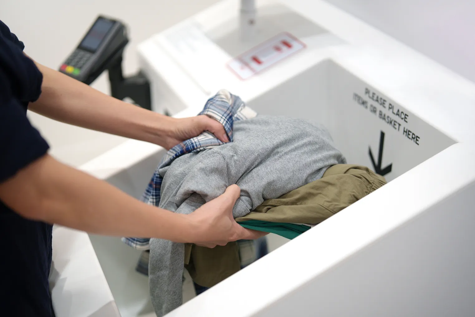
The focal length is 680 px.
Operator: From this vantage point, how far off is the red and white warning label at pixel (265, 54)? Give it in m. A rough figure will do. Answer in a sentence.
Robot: Its depth is about 1.6m.
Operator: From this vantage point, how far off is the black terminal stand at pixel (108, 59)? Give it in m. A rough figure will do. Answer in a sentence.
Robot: Its depth is about 1.7m.
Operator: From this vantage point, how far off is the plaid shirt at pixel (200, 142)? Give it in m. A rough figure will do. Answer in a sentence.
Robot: Its depth is about 1.3m.
